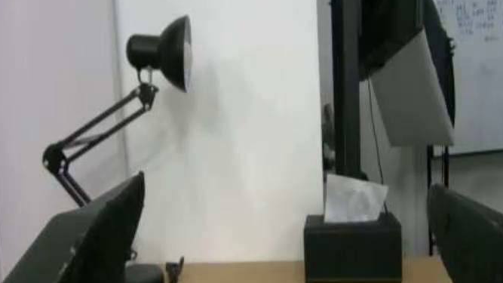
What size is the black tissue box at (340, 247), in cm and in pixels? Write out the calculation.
Physical size ≈ 19.8 cm
Edge pixels: (304, 248), (401, 247)
Size in the image = √((401 − 304)² + (248 − 247)²) = 97 px
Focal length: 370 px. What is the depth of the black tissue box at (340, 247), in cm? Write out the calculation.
Depth = focal length × physical size ÷ size in the image = 370 × 19.8 ÷ 97 = 75.5 cm
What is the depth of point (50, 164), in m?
0.821
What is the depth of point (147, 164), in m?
1.006
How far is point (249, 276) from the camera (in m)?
0.871
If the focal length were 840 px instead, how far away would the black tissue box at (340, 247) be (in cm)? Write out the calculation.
Depth = focal length × physical size ÷ size in the image = 840 × 19.8 ÷ 97 = 171.5 cm
